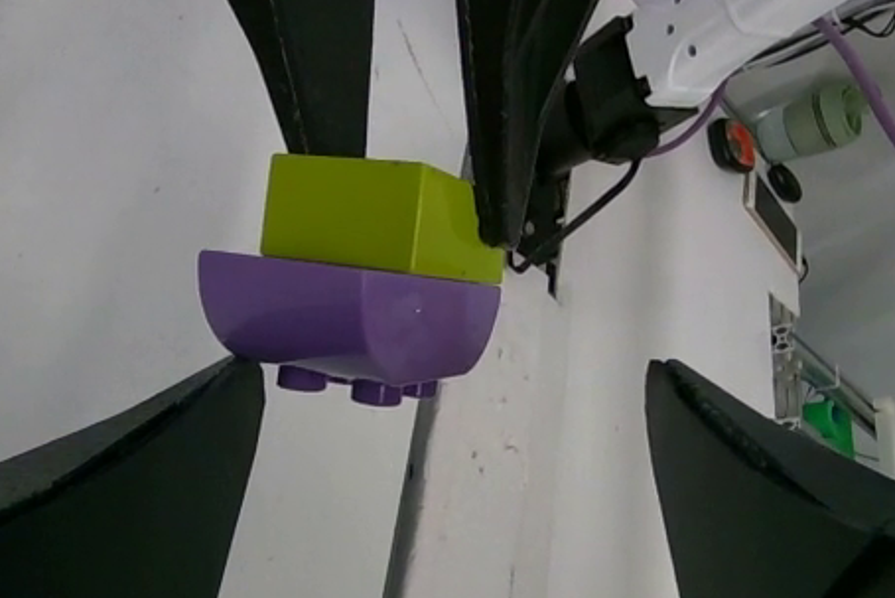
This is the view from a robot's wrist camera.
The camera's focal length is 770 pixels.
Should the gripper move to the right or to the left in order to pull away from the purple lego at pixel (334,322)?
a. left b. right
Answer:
b
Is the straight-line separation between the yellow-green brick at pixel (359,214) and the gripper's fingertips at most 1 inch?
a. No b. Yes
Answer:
a
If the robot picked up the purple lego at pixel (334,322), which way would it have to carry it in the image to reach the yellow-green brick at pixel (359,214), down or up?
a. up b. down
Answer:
a
